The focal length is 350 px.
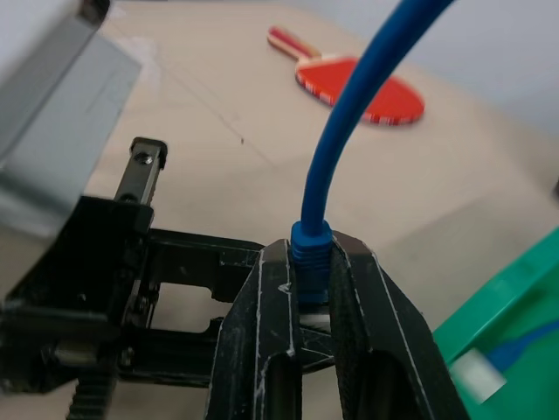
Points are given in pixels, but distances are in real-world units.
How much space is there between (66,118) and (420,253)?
0.701 ft

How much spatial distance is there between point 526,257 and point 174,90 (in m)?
0.306

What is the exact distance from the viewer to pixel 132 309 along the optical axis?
0.104 meters

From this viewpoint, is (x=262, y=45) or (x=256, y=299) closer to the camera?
(x=256, y=299)

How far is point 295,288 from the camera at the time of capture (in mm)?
70

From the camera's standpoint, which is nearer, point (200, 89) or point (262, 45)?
point (200, 89)

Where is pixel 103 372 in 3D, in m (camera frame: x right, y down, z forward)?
(-0.050, 0.047, 0.099)

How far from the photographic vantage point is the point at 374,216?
0.808ft

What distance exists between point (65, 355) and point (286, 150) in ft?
0.753

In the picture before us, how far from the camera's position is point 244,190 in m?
0.242

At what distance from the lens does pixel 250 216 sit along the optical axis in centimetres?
22.4

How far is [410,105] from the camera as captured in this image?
15.94 inches

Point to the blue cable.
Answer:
[354, 123]

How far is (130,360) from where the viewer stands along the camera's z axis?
0.331 ft

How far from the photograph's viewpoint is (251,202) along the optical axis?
235mm

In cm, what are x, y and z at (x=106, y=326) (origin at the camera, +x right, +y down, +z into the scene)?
(-4.2, 2.9, 8.6)

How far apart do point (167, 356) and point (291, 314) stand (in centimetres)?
6.0

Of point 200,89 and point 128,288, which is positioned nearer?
point 128,288
